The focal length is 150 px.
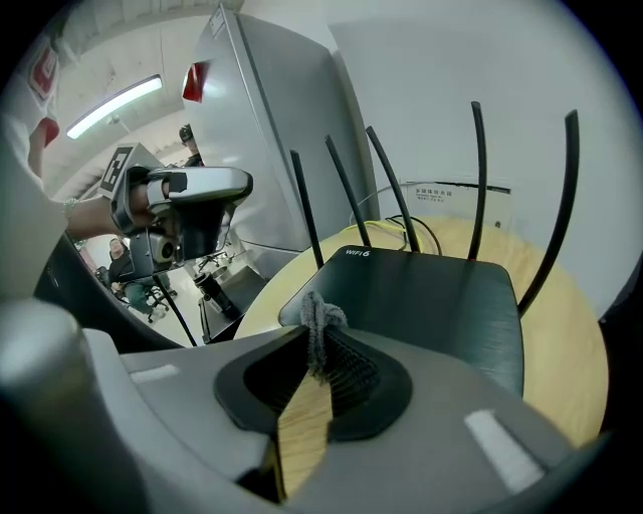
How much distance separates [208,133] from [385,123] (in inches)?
23.55

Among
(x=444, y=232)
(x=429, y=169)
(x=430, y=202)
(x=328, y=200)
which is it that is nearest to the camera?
(x=444, y=232)

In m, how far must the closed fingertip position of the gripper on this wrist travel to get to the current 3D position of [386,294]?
0.090

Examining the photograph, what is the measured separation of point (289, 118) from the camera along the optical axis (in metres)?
0.333

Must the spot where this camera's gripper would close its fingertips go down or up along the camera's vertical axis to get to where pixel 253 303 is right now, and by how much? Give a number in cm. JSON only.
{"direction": "down", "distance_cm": 4.3}

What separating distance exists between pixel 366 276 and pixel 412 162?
0.389 m

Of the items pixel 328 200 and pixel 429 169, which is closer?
pixel 429 169

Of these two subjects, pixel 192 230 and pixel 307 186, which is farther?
pixel 307 186

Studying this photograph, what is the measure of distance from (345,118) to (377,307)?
0.755 meters

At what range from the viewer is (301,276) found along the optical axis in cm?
29.6

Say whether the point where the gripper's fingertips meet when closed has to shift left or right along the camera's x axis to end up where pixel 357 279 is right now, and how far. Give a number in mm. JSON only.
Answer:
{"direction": "right", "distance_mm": 53}

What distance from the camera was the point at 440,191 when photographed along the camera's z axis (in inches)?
12.87

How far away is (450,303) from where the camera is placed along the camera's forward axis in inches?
4.52

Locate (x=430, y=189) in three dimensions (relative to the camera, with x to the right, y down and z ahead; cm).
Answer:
(30.5, -17.5, 34.9)

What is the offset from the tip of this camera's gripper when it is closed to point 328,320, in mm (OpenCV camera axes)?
(12, -2, 0)

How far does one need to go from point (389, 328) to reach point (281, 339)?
0.095 metres

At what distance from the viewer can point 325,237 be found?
0.519 meters

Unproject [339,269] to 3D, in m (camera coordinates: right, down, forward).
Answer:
(0.026, 0.024, 0.211)

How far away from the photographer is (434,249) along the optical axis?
0.246 metres

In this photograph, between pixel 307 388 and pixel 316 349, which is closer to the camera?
pixel 316 349

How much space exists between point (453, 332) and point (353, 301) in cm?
10.0

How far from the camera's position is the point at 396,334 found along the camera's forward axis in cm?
11.3

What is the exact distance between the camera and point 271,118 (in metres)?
0.293

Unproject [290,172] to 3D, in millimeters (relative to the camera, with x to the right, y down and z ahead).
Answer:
(-79, -213, 371)

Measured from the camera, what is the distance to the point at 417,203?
0.401 m

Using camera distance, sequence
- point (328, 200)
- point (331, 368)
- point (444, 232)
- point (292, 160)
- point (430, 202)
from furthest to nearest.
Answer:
1. point (328, 200)
2. point (430, 202)
3. point (444, 232)
4. point (292, 160)
5. point (331, 368)

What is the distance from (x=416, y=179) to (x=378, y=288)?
391 mm
